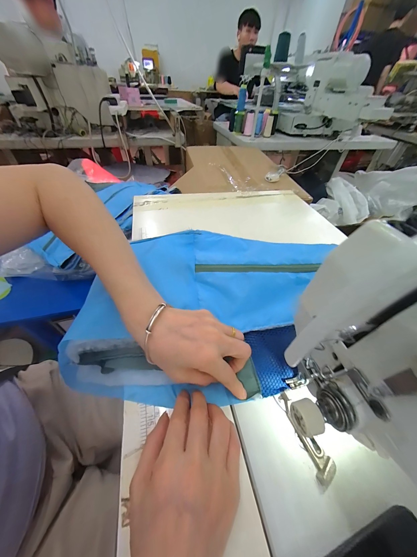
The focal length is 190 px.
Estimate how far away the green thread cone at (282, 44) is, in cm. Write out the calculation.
Opposite edges: (286, 31), (279, 62)
Physical span ≈ 15.1 cm
Apparent span = √((286 - 279)² + (62 - 31)²) = 32 px
Depth = focal length × physical span / apparent span = 190 × 15.1 / 32 = 89.7 cm
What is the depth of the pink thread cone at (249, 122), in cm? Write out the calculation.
Opposite edges: (251, 111), (247, 135)
Physical span ≈ 14.3 cm
Apparent span = √((251 - 247)² + (135 - 111)²) = 24 px
Depth = focal length × physical span / apparent span = 190 × 14.3 / 24 = 113.2 cm
